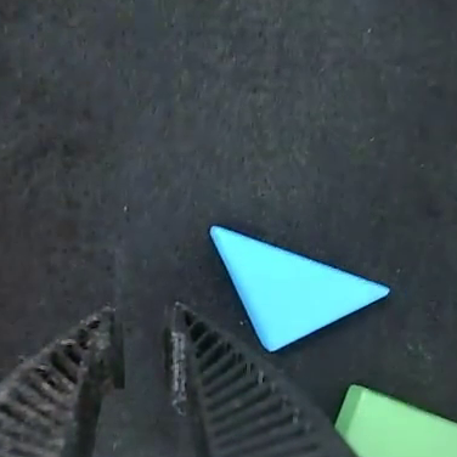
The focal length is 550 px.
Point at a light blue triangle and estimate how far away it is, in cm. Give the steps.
Position in the image: (295, 287)
Edge pixels: (267, 350), (301, 255)
Size in pixels = sqrt((301 - 267)^2 + (350 - 255)^2) = 101 px
Actual size ≈ 2.5 cm
Distance = focal length * actual size / size in pixels = 550 * 2.5 / 101 = 13.6 cm
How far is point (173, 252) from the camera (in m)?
0.143
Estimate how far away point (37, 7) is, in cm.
13.9
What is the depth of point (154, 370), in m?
0.144
